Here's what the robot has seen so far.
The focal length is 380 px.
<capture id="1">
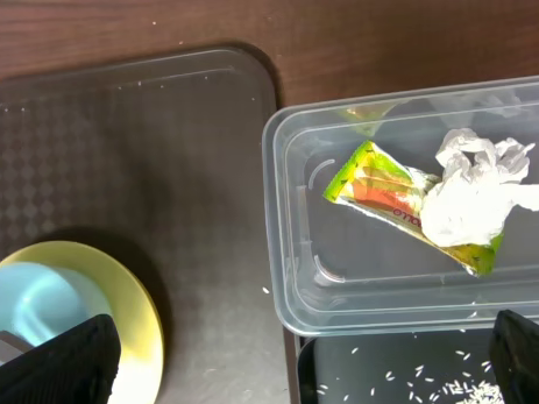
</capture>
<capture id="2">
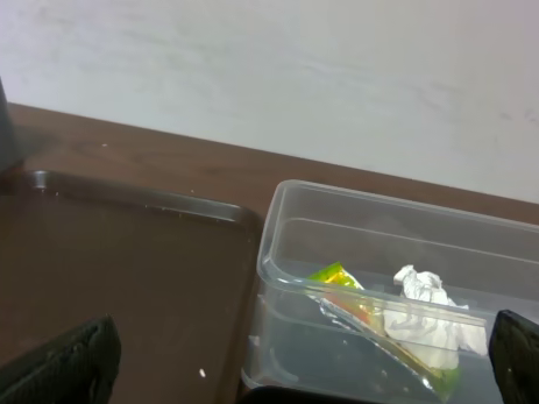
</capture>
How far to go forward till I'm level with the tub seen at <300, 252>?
230 mm

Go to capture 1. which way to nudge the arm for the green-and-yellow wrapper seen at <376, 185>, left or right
right

